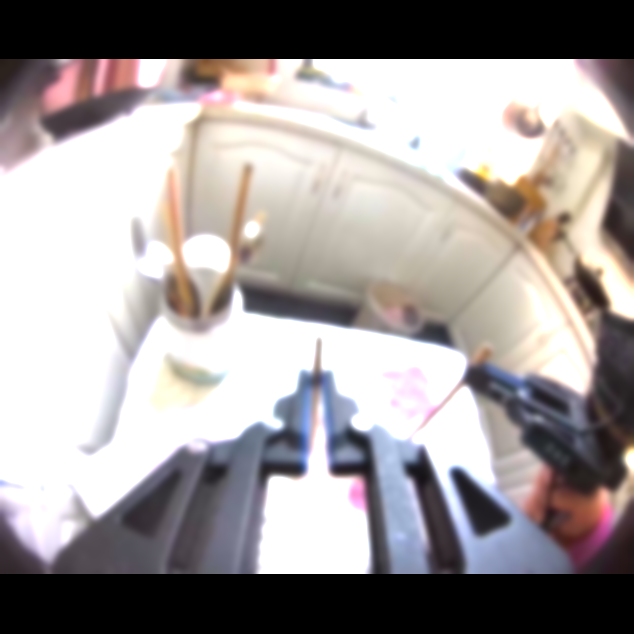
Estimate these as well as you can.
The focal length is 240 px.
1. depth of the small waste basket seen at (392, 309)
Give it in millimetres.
Around 1026 millimeters
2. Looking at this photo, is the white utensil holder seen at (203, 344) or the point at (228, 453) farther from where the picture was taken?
The white utensil holder seen at (203, 344)
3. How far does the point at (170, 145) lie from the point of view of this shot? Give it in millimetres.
Around 423 millimeters
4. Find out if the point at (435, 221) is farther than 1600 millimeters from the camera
No
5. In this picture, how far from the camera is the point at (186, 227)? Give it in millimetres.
Around 770 millimeters
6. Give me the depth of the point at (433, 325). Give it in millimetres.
Around 1268 millimeters
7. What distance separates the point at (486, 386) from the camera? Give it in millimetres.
Around 136 millimeters
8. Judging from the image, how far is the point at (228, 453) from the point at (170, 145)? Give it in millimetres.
Around 687 millimeters
